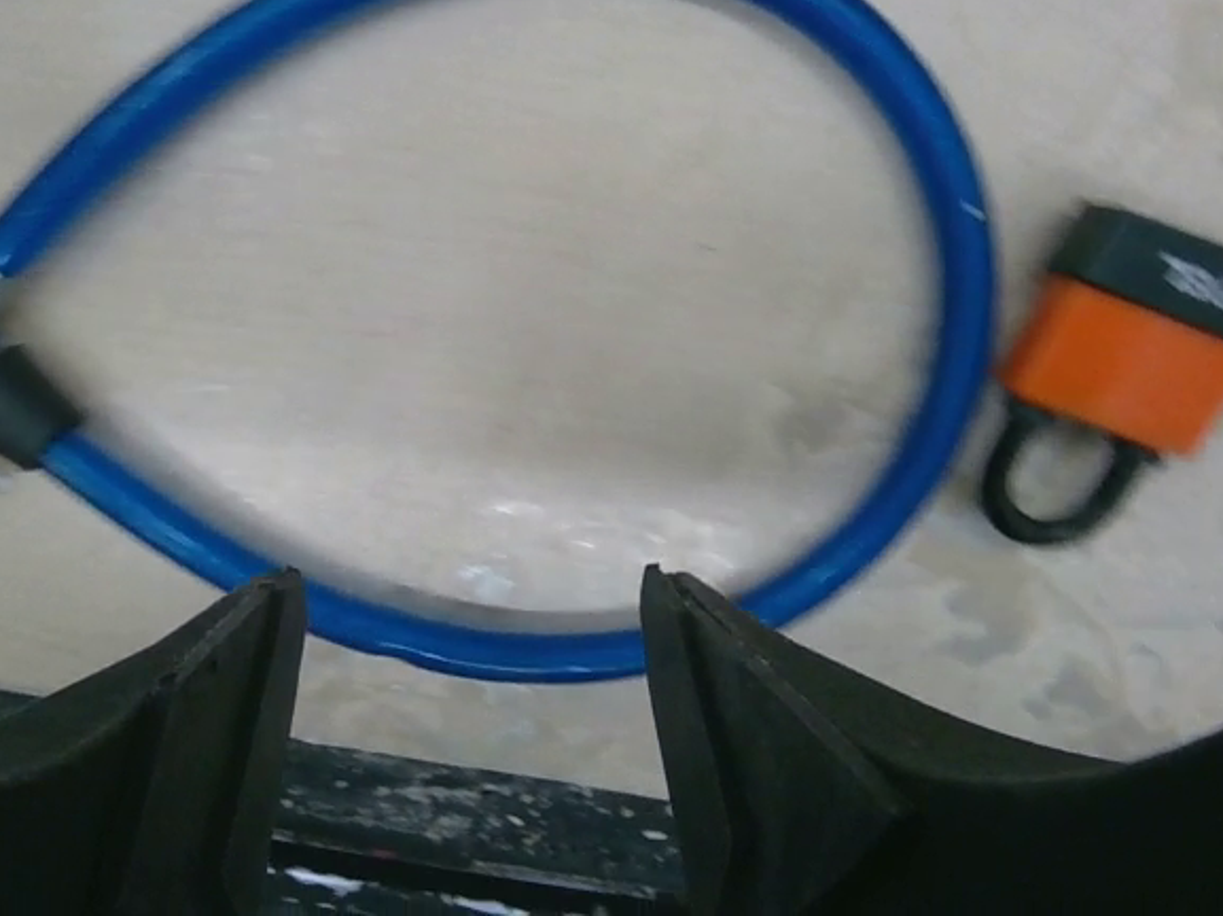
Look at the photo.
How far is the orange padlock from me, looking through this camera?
About 18.1 cm.
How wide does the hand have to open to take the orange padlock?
About 4.3 cm.
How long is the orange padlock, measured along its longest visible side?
About 7.0 cm.
